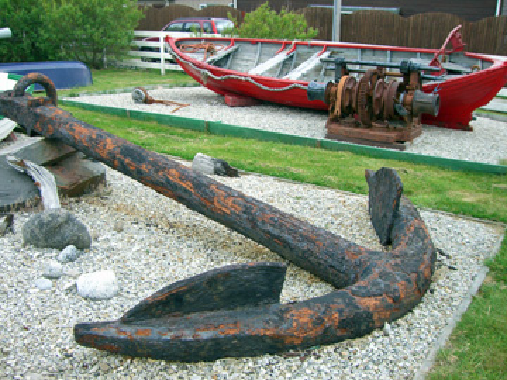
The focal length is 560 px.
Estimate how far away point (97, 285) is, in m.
3.231
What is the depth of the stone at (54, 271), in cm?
353.2
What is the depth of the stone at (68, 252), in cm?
375.3
